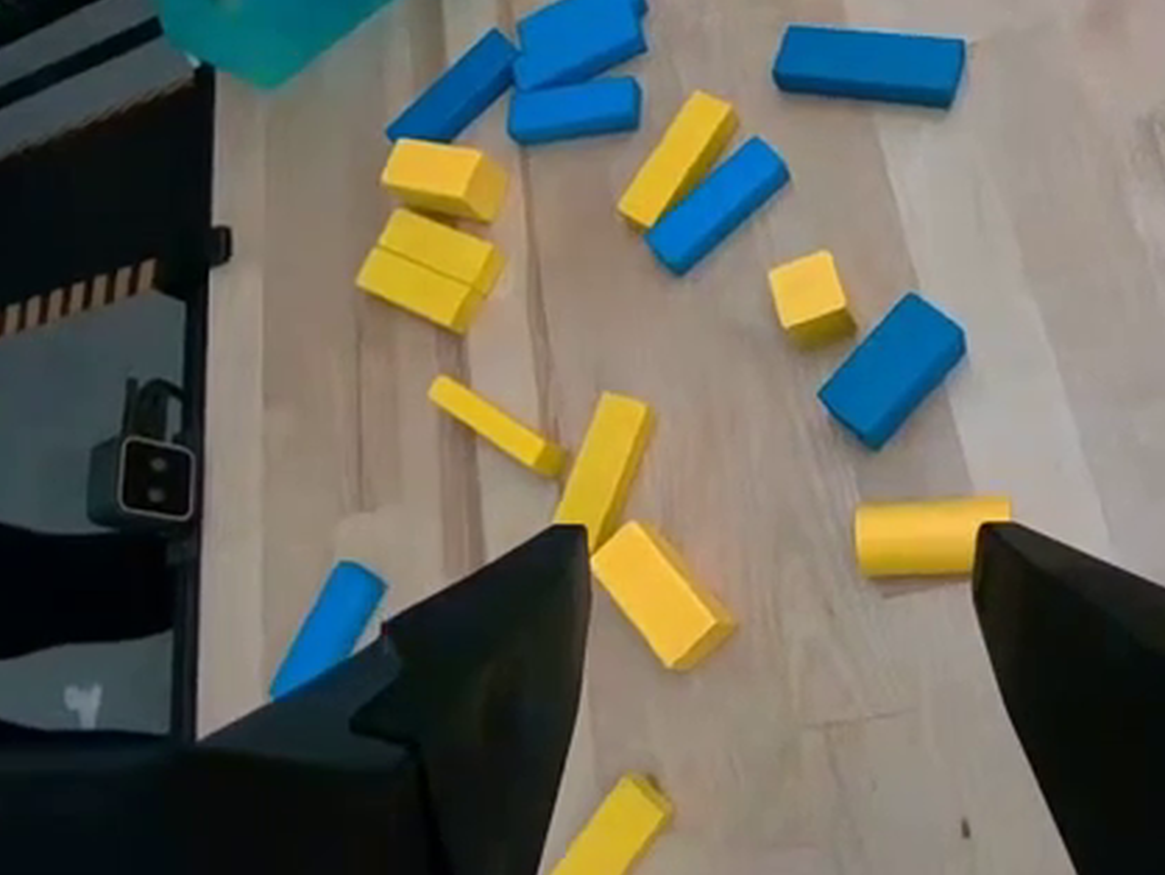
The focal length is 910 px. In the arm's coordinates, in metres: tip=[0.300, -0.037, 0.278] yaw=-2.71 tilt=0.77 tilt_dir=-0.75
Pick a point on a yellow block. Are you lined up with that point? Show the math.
Yellow block: at (695, 137)
Where the gripper would land, going straight down: (975, 675)
Gap right in the picture ≈ -0.110 m
Gap up in the picture ≈ 0.261 m
Picture right, in the arm's axes = (cos(yaw), sin(yaw)) = (cos(-2.71), sin(-2.71)) = (-0.908, -0.418)
Picture up, in the arm's axes = (-sin(yaw), cos(yaw)) = (0.418, -0.908)
Move = gap right * picture right + gap up * picture up = -0.110 * (-0.908, -0.418) + 0.261 * (0.418, -0.908) = (0.209, -0.191) m
Target = tip + move = (0.300, -0.037) + (0.209, -0.191) = (0.509, -0.228) m
Length of the move = sqrt(0.209^2 + (-0.191)^2) = 0.283 m
Lined up (within 0.02 m)? 0.283 >= 0.02, so no
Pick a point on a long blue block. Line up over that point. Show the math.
Long blue block: at (739, 188)
Where the gripper would land, going straight down: (975, 675)
Gap right in the picture ≈ -0.087 m
Gap up in the picture ≈ 0.229 m
Picture right, in the arm's axes = (cos(yaw), sin(yaw)) = (cos(-2.71), sin(-2.71)) = (-0.908, -0.418)
Picture up, in the arm's axes = (-sin(yaw), cos(yaw)) = (0.418, -0.908)
Move = gap right * picture right + gap up * picture up = -0.087 * (-0.908, -0.418) + 0.229 * (0.418, -0.908) = (0.175, -0.172) m
Target = tip + move = (0.300, -0.037) + (0.175, -0.172) = (0.475, -0.209) m
Length of the move = sqrt(0.175^2 + (-0.172)^2) = 0.245 m
Lined up to begin with (within 0.02 m)? 0.245 >= 0.02, so no
